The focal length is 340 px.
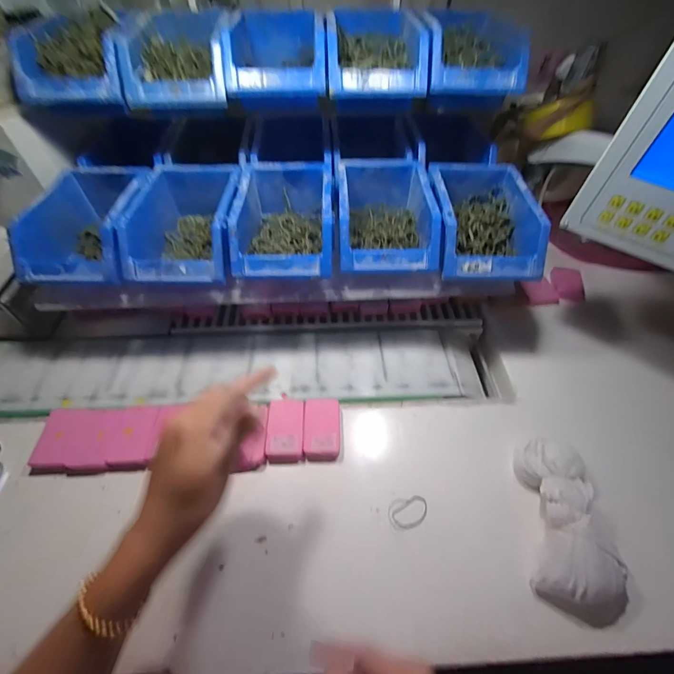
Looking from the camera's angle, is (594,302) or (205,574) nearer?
(205,574)

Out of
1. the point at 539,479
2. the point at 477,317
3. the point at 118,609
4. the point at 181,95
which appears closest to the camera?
the point at 118,609

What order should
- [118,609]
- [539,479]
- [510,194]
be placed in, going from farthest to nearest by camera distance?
1. [510,194]
2. [539,479]
3. [118,609]

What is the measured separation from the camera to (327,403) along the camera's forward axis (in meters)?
0.439

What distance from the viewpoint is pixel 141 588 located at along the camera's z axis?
0.748 ft

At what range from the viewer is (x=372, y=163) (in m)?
0.493

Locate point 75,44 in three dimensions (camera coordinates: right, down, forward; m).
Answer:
(-0.324, -0.363, 0.419)

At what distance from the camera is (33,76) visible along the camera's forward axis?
41.7cm

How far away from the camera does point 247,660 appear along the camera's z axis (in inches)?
11.88

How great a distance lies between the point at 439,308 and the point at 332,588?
16.26 inches

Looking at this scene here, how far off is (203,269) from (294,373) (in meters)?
0.180

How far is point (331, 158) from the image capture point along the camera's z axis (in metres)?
0.517

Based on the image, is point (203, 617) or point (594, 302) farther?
point (594, 302)

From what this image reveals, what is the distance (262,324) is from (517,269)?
371 mm

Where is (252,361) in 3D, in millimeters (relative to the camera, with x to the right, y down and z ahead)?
(-121, 36, 486)

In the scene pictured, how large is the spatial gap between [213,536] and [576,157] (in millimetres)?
718

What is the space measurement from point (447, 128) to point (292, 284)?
1.360ft

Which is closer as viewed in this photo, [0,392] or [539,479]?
[539,479]

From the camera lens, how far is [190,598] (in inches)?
12.97

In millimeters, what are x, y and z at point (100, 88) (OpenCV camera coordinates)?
(-288, -303, 412)

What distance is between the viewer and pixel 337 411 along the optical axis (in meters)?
0.433

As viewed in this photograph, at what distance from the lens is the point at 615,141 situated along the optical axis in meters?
0.347

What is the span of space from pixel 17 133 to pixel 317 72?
15.44 inches
